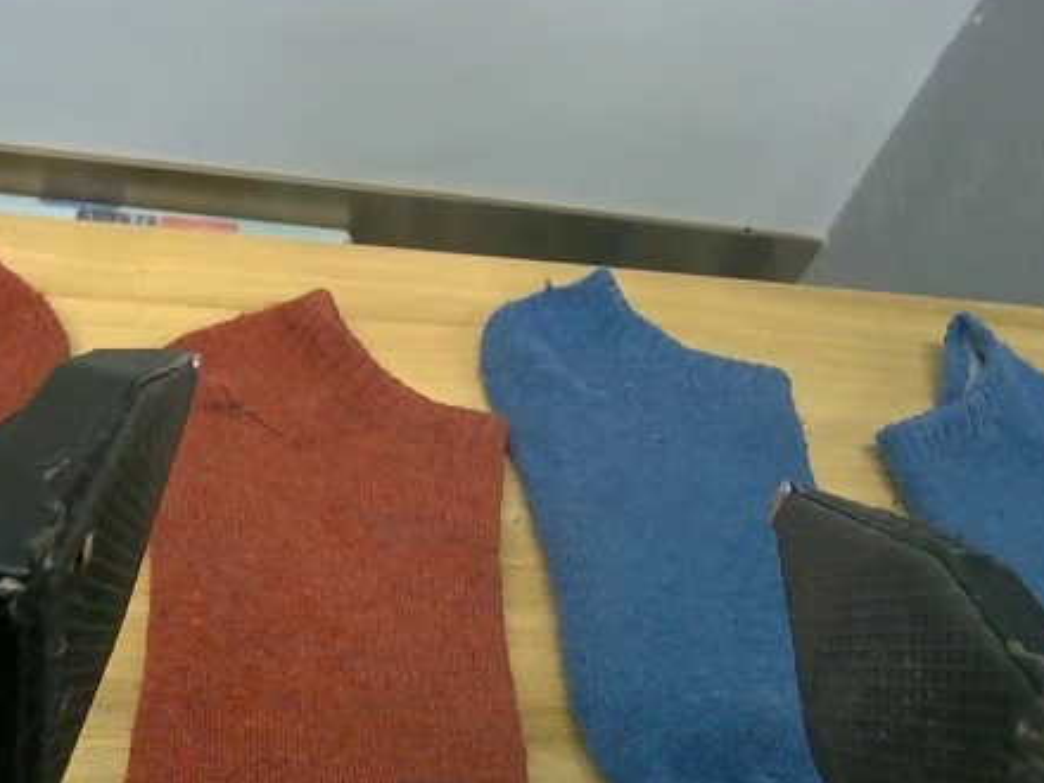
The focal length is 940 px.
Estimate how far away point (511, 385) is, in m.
0.273
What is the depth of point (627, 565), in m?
0.243
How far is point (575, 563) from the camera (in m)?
0.242
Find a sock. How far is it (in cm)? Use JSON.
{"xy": [326, 660], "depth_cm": 21.6}
